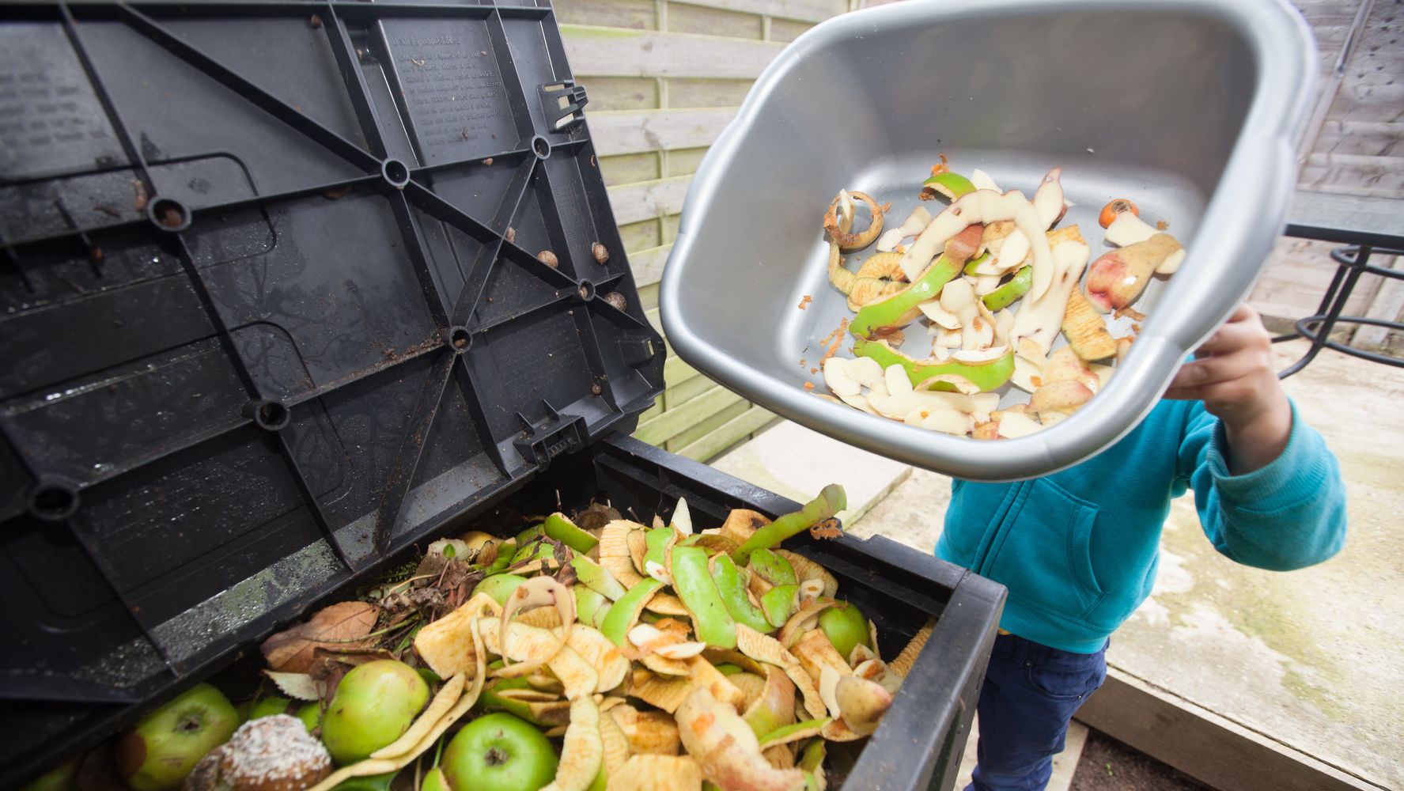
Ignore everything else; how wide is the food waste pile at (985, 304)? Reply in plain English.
The food waste pile at (985, 304) measures 0.246 m across.
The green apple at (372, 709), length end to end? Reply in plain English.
In real life, the green apple at (372, 709) is about 0.072 m long.
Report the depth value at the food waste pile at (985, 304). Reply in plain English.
The distance between the camera and the food waste pile at (985, 304) comes out to 0.457 m.
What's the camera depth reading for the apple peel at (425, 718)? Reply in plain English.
From the lens, the apple peel at (425, 718) is about 0.441 m away.
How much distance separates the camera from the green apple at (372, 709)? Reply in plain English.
The estimated depth of the green apple at (372, 709) from the camera is 0.432 m.
